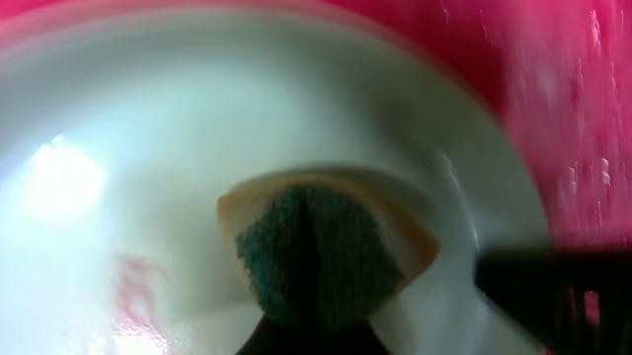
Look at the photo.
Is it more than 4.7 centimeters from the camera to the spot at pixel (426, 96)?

yes

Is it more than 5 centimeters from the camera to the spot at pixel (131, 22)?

yes

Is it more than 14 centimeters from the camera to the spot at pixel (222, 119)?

no

